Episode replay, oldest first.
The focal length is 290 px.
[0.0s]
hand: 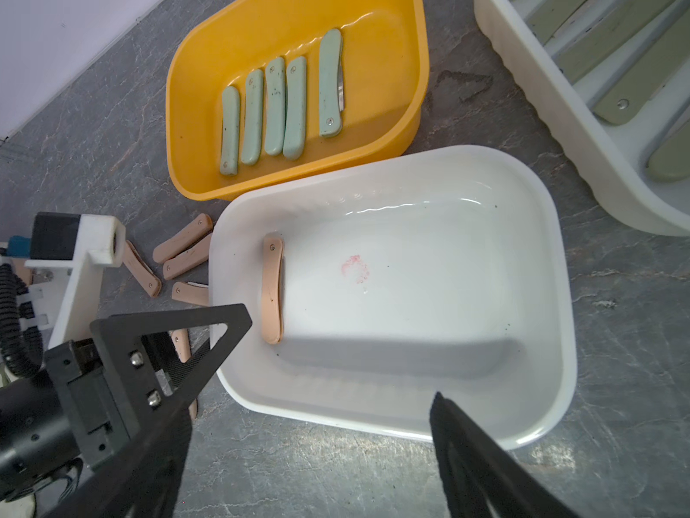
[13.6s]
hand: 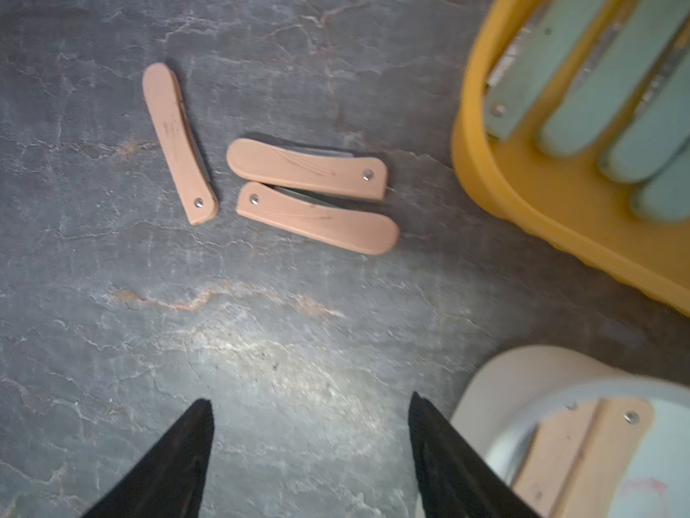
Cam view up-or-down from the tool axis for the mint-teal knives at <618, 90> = up
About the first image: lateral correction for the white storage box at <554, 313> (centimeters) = right by 14
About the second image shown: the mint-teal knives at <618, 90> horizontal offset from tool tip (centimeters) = right by 15
